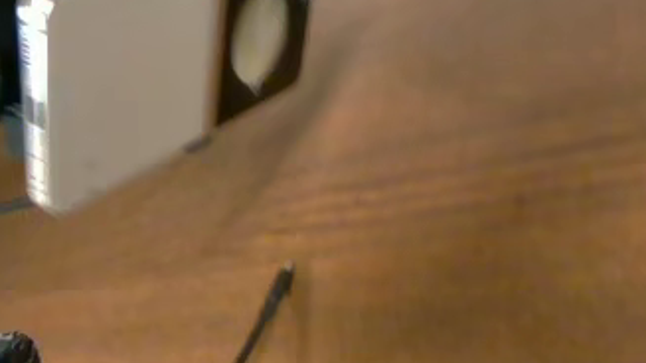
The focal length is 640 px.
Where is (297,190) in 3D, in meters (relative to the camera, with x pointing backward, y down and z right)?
(-0.355, 0.005, -0.014)

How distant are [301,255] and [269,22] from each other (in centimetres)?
11.9

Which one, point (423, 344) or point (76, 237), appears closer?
point (423, 344)

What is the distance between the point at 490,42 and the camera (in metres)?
0.316

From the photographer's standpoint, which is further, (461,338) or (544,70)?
(544,70)

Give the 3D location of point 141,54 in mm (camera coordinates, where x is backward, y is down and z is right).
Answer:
(-203, -40, -57)

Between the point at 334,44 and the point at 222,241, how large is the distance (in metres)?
0.148

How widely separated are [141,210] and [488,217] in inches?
11.32

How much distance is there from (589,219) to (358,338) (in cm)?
10.4

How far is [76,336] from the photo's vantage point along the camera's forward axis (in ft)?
1.394

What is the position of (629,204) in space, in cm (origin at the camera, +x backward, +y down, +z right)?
(-21.9, 0.8, 10.7)

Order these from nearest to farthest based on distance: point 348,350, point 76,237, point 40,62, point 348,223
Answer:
point 40,62 → point 348,350 → point 348,223 → point 76,237

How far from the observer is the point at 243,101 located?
261mm

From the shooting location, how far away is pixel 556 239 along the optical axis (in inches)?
9.09

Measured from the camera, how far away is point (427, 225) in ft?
0.906

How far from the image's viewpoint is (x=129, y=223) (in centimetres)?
46.7

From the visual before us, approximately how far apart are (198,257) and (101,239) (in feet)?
0.448

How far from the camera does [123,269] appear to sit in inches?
17.12

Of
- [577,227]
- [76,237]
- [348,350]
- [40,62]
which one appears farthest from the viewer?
[76,237]

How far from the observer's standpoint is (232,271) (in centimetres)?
35.3

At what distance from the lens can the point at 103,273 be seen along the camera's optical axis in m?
0.450

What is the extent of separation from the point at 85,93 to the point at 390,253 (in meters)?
0.147

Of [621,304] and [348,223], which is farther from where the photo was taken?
[348,223]
